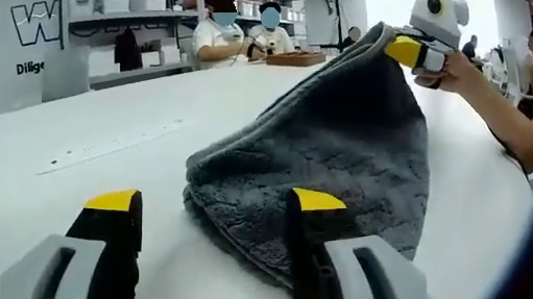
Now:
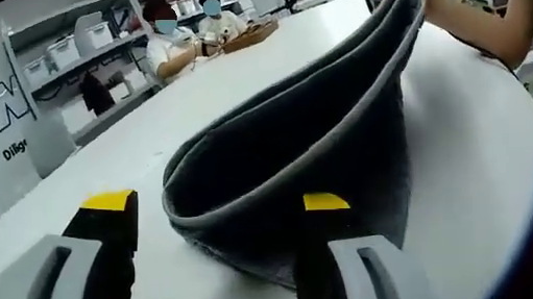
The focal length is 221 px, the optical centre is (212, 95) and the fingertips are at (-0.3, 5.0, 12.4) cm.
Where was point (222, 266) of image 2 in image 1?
[226, 250]
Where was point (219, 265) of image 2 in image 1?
[221, 249]
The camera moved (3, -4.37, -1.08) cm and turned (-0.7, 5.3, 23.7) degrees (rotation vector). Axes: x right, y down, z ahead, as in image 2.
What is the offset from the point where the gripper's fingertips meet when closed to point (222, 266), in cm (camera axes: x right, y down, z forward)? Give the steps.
Match in image 1: (226, 250)
Lens distortion: too large to triangulate
Estimated depth ≈ 13.9 cm
Right of the camera ≈ 0.8 cm
Down from the camera ≈ 13.9 cm
Offset = (right, down, depth) - fingertips = (0.8, 13.9, 13.9) - (-0.3, 5.0, 12.4) = (1.1, 8.9, 1.5) cm
Between the fingers? no
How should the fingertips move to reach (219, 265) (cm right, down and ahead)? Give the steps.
Match in image 1: (221, 249)
Lens distortion: too large to triangulate
Estimated depth ≈ 14.1 cm
Right of the camera ≈ 0.6 cm
Down from the camera ≈ 14.0 cm
Offset = (right, down, depth) - fingertips = (0.6, 14.0, 14.1) - (-0.3, 5.0, 12.4) = (0.9, 9.0, 1.7) cm
Between the fingers? no
